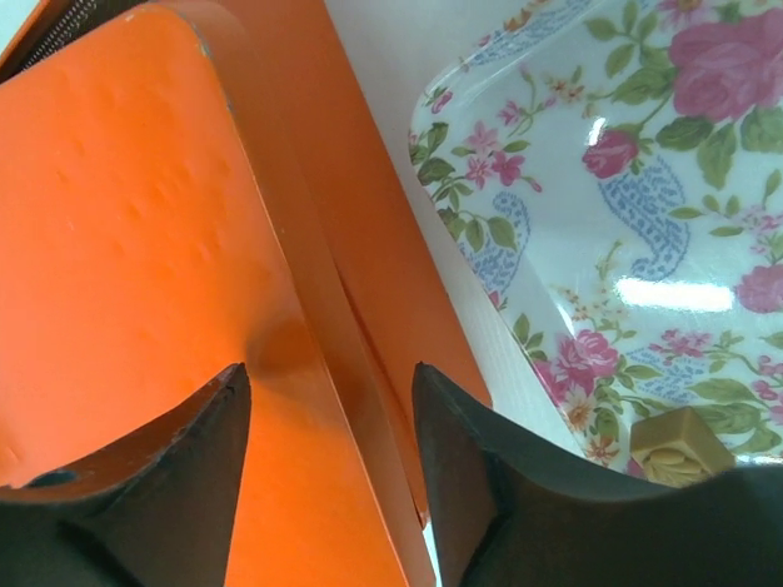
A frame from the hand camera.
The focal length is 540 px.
Distance from the jaw tips to the floral-patterned tray located at (639, 134) along the approach axis?
=> Roughly 4.0 cm
how much to nudge the hand left or right for the floral-patterned tray located at (639, 134)
=> 7.9 cm to the right
